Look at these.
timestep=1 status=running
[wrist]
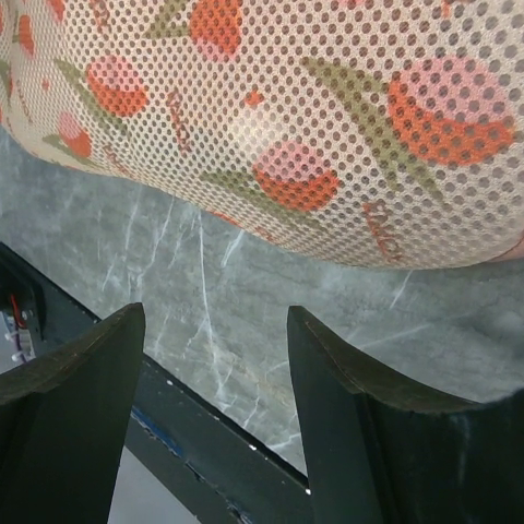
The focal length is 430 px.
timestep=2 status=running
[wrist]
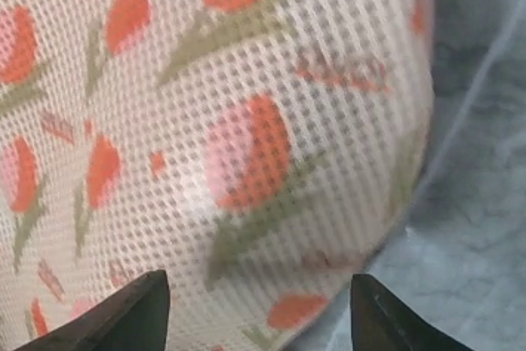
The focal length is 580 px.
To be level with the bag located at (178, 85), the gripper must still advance 3.8 cm.
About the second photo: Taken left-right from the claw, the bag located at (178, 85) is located 2.0 cm left.
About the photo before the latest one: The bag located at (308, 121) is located 7.0 cm from the end effector's fingertips.
